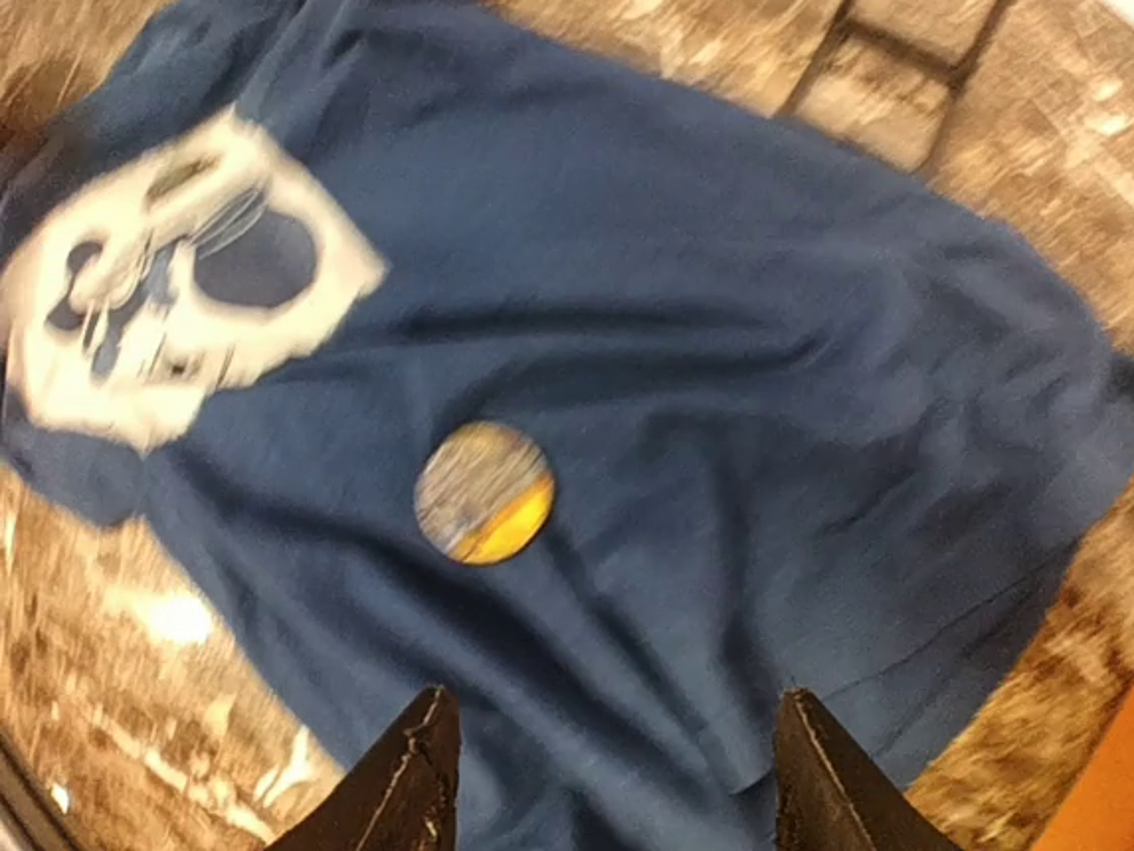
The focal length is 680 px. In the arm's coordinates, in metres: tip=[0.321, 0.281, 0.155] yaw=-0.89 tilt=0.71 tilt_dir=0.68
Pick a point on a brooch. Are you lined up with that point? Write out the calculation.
Brooch: pixel (483, 491)
Where the gripper would land if lowered straight down: (621, 636)
Error right in the image ~ -0.046 m
Error up in the image ~ 0.049 m
Image right, in the arm's axes = (cos(yaw), sin(yaw)) = (cos(-0.89), sin(-0.89)) = (0.629, -0.777)
Image up, in the arm's axes = (-sin(yaw), cos(yaw)) = (0.777, 0.629)
Move = error right * image right + error up * image up = -0.046 * (0.629, -0.777) + 0.049 * (0.777, 0.629) = (0.009, 0.067) m
Goal = tip + move = (0.321, 0.281) + (0.009, 0.067) = (0.330, 0.348) m
Length of the move = sqrt(0.009**2 + 0.067**2) = 0.068 m
Lined up (within 0.02 m)? 0.068 >= 0.02, so no
